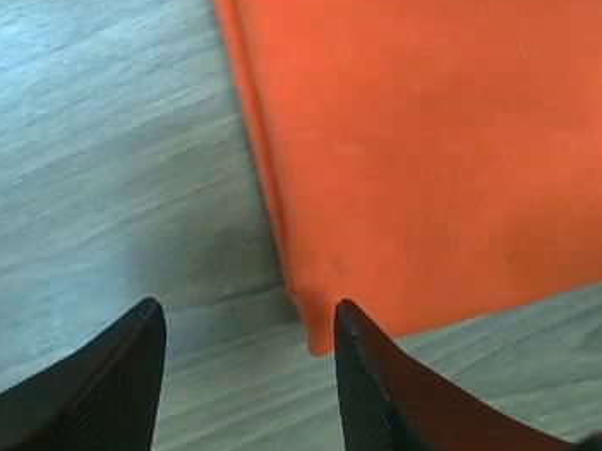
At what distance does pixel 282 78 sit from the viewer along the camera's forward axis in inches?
5.83

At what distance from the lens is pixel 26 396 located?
8.9cm

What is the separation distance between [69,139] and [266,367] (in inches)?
3.09

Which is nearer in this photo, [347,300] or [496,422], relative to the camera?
[496,422]

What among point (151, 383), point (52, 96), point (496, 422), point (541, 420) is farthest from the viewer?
point (541, 420)

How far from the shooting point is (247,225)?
17.0 cm

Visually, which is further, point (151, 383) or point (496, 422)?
point (151, 383)

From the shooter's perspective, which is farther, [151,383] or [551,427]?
[551,427]

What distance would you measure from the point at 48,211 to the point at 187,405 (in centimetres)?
6.4

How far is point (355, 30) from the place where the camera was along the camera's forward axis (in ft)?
0.482

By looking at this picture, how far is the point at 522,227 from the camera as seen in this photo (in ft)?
0.533

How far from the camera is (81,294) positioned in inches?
6.73

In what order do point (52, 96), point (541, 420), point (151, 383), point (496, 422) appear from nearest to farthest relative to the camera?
1. point (496, 422)
2. point (151, 383)
3. point (52, 96)
4. point (541, 420)

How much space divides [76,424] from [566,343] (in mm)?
145

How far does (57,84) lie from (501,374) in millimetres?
139

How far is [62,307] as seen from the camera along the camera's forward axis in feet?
0.563

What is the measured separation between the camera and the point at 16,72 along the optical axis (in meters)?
0.154

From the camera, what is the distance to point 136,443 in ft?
0.396

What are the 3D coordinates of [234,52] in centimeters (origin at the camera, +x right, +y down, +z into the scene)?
(-1.5, -3.9, 15.2)

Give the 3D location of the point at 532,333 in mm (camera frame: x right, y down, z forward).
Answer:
(63, 30, 185)

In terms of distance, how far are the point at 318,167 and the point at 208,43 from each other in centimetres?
3.8

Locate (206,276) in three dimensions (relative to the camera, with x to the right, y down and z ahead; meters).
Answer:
(-0.024, 0.013, 0.173)
